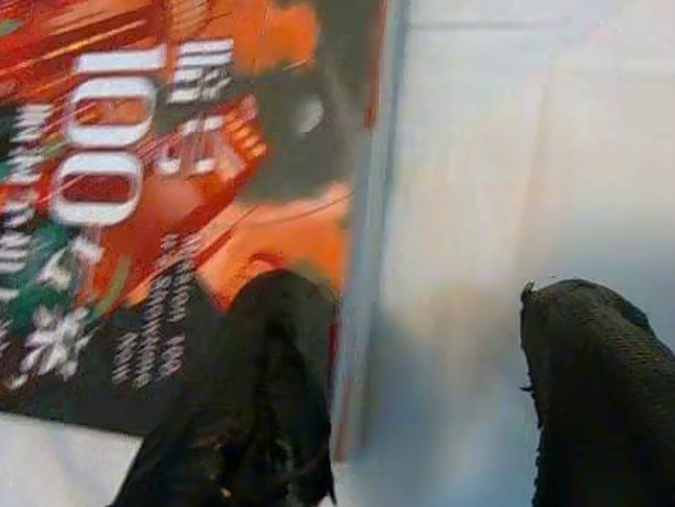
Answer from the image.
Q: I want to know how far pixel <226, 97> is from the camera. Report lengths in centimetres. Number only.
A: 15.0
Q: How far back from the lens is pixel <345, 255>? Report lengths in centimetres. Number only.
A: 13.5
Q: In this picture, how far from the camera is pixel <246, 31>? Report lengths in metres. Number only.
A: 0.152
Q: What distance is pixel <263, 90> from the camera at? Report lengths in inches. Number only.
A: 5.8
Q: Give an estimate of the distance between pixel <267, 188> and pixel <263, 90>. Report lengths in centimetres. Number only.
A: 2.4
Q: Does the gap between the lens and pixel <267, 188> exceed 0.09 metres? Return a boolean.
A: True
